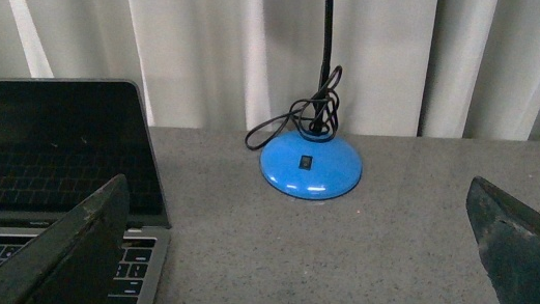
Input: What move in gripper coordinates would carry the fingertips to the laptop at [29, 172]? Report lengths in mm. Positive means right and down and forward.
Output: -241, 209, 246
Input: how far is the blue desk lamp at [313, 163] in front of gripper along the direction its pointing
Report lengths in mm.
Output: 339
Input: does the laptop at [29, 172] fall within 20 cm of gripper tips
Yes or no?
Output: No
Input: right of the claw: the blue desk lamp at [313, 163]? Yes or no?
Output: Yes
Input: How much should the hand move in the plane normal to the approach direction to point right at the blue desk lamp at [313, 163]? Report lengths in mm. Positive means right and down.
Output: 64, 272
